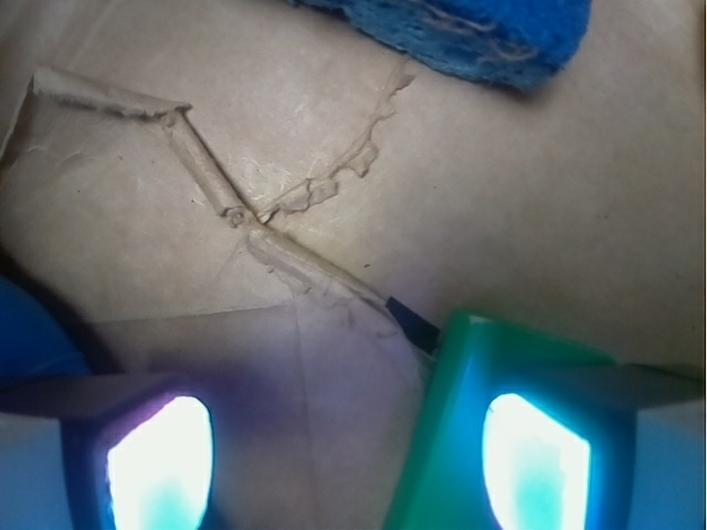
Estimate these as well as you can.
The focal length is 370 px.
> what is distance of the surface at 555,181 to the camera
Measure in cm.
7.2cm
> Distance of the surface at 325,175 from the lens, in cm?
7.7cm
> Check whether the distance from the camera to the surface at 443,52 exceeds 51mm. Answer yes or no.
yes
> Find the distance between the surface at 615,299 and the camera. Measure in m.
0.073m
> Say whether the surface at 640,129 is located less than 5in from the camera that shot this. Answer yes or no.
yes
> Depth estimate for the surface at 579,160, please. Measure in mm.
71mm
